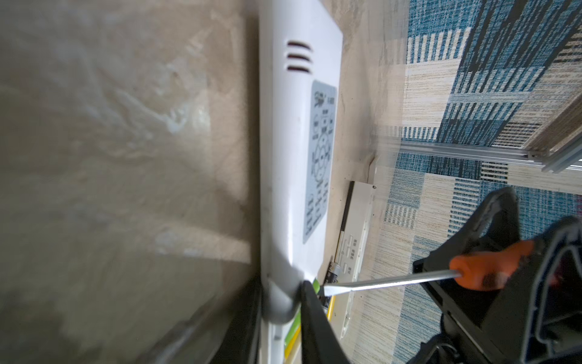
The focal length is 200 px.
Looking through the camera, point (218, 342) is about 8cm away.
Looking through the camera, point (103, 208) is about 4cm away.
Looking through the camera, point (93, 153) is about 4cm away.
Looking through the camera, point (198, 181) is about 6cm away.
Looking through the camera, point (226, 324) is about 8cm away.
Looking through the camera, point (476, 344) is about 14cm away.
